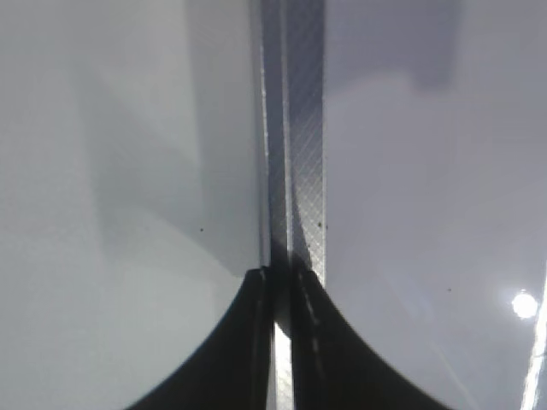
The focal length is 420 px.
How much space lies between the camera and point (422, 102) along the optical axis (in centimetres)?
11.5

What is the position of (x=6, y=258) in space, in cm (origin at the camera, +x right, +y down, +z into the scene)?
(-7.6, 1.9, 12.1)

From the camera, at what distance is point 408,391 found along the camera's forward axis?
0.066 metres

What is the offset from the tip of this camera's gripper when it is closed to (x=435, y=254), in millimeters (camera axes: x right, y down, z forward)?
(46, -16, 8)

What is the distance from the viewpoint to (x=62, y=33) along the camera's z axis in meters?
0.106

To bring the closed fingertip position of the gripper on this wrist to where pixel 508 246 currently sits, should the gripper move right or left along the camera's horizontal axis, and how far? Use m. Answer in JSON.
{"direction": "right", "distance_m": 0.070}

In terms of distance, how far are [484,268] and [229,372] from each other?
9.6 centimetres

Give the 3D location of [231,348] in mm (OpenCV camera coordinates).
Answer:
(-8, 29, 78)

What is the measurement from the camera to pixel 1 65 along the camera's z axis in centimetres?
10.6

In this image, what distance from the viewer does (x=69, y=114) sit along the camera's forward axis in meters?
0.112

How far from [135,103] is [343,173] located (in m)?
0.060

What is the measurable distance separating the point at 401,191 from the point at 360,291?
3.3cm

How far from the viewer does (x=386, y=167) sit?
0.395ft

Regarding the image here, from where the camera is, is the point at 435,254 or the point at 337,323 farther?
the point at 435,254

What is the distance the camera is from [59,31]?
0.106m

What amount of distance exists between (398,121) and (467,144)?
2.3 centimetres

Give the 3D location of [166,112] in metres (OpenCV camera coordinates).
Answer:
(-0.029, -0.022, 0.115)

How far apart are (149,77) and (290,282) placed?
2.59 inches

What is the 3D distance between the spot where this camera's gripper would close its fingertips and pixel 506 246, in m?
0.072

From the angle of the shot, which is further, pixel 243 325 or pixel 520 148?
pixel 520 148

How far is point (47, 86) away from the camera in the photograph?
0.109 meters

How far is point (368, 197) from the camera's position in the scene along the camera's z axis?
0.396 feet

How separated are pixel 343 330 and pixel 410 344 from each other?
0.063 metres
